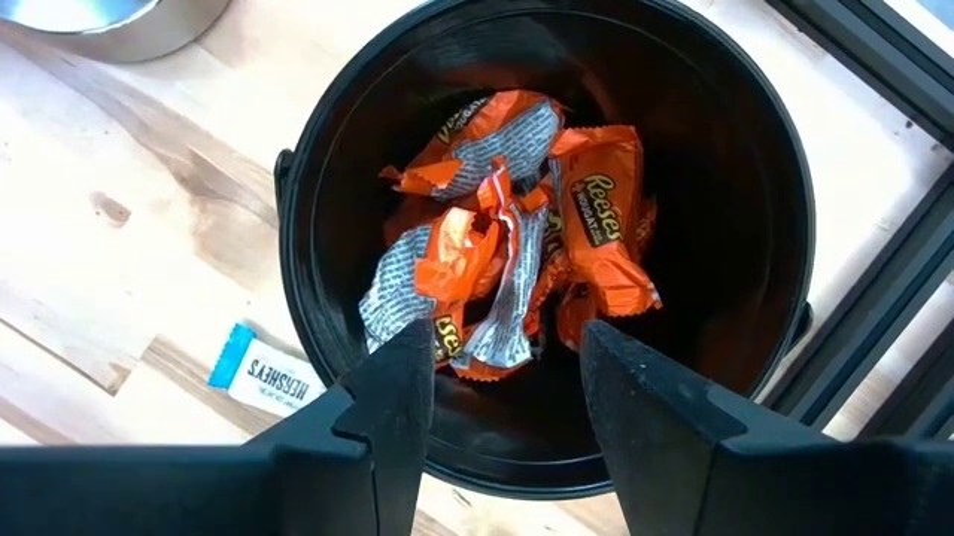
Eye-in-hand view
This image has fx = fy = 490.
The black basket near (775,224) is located 0.091 metres from the end effector's fingertips.
